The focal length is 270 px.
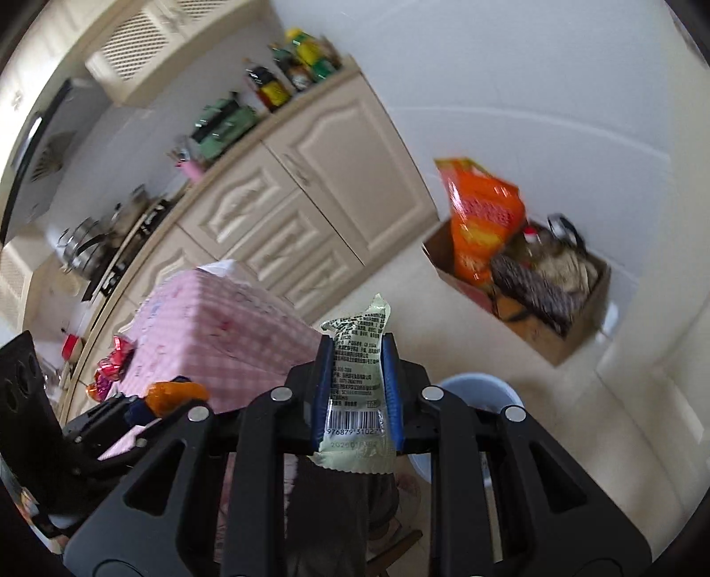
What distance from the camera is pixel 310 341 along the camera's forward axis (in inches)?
17.77

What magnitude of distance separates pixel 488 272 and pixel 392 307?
1.440 ft

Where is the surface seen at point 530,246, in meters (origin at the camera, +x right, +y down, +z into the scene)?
(0.434, -0.070, 0.588)

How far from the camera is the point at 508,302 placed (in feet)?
1.79

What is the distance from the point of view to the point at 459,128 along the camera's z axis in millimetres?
614

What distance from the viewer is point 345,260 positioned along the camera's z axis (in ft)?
3.73

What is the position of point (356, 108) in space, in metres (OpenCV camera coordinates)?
(-0.004, -0.575, 0.830)

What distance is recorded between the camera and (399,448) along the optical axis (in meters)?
0.07

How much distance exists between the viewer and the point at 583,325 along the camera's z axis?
49.4 centimetres

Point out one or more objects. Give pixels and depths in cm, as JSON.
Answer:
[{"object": "green packet", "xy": [357, 385], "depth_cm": 10.9}, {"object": "orange bag", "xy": [481, 221], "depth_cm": 71.7}, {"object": "cardboard box", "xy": [566, 342], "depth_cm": 47.4}]

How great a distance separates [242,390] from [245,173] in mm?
747

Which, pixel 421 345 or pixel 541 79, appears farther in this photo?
pixel 421 345

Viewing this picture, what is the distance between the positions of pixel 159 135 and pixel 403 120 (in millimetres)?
1196

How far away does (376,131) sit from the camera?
90.0 cm

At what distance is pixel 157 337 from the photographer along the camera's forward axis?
1.087 ft

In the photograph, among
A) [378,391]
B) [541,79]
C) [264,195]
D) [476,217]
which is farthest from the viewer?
[264,195]

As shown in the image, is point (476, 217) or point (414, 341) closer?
point (476, 217)

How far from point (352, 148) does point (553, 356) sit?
0.92 m
